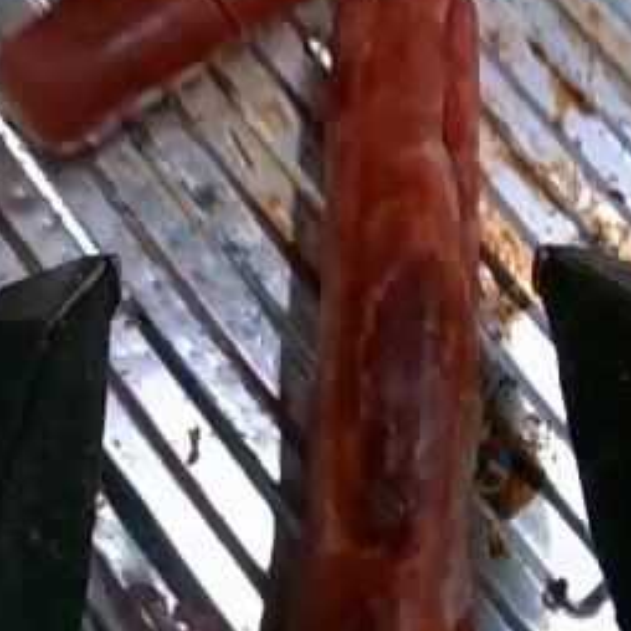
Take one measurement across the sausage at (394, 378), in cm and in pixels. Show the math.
Actual span: about 1.7 cm
Edges: (317, 372), (483, 386)
Span in pixels = sqrt((483 - 317)^2 + (386 - 372)^2) = 167 px
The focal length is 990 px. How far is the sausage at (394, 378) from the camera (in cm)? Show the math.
Depth = focal length * actual span / span in pixels = 990 * 1.7 / 167 = 10.1 cm
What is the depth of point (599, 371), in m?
0.093
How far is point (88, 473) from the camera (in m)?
0.092
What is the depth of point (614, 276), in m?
0.096
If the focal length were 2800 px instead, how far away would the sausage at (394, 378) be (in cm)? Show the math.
Depth = focal length * actual span / span in pixels = 2800 * 1.7 / 167 = 28.5 cm
